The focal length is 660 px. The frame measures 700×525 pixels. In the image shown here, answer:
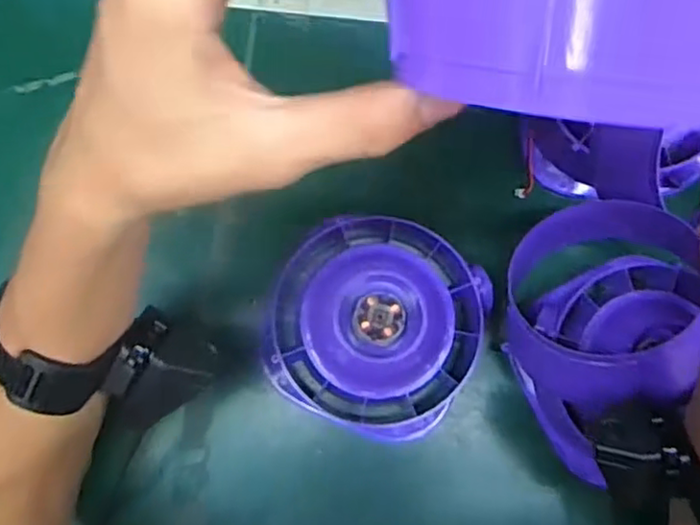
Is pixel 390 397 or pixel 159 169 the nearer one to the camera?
pixel 159 169

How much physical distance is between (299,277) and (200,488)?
0.505ft

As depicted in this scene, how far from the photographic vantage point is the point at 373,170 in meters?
0.457

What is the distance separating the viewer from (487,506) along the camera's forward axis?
42.8cm

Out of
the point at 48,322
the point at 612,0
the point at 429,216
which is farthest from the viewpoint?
the point at 429,216

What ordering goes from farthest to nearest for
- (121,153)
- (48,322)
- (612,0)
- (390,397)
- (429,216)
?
1. (429,216)
2. (390,397)
3. (48,322)
4. (121,153)
5. (612,0)

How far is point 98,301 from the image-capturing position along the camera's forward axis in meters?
0.263

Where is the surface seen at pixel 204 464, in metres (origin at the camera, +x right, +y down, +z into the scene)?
(-0.096, 0.132, 0.432)

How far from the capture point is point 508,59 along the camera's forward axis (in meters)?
0.160

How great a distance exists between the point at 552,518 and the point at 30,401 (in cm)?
32.3

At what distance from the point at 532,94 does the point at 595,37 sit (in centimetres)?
1.9

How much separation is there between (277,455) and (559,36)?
1.124ft

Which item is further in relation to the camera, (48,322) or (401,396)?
(401,396)

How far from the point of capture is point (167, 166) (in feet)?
0.637

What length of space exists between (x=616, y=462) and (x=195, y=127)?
0.261 meters

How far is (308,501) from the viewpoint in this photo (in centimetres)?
42.1

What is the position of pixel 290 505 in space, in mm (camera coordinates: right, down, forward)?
(-38, 156, 422)

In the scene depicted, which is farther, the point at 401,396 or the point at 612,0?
the point at 401,396

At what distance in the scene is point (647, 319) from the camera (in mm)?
394

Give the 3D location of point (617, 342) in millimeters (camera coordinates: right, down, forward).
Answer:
(162, 48, 391)

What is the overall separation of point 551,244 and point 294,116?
0.280 metres

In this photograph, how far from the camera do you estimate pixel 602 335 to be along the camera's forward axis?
0.398 metres

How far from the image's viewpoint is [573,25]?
0.154 meters
